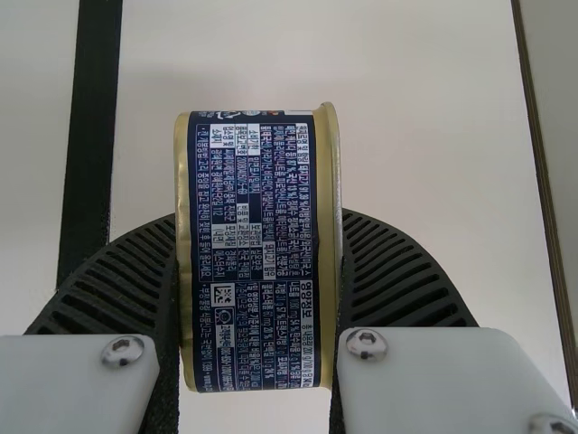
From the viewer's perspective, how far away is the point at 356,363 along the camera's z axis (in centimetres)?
5.9

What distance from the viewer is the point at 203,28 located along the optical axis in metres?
0.225

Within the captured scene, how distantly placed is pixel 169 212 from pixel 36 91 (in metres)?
0.101

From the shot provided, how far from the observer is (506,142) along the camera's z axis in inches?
10.49

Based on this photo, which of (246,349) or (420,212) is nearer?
(246,349)

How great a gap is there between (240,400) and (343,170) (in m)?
0.152

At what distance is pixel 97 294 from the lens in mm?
81

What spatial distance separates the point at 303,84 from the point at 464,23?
14.5 centimetres

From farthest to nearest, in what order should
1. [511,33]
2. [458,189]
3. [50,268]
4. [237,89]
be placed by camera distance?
[511,33] → [458,189] → [237,89] → [50,268]

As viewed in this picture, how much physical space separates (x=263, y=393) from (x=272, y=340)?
0.422ft

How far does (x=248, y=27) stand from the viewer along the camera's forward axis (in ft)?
0.760

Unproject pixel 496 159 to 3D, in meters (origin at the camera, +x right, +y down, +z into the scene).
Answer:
(0.154, -0.042, 0.262)

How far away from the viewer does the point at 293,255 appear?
0.094m

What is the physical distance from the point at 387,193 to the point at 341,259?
0.153 metres

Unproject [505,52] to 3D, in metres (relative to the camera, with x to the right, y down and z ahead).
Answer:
(0.170, -0.129, 0.277)

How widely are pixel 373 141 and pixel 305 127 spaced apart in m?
0.156

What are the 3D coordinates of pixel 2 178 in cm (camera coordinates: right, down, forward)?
(-15.5, -2.1, 18.9)

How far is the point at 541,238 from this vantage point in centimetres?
26.2

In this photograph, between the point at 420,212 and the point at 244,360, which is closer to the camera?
the point at 244,360

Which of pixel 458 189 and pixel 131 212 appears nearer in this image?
pixel 131 212

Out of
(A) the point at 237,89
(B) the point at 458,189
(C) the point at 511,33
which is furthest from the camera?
(C) the point at 511,33

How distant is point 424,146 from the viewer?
0.816 ft

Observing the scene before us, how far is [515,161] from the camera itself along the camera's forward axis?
0.872ft
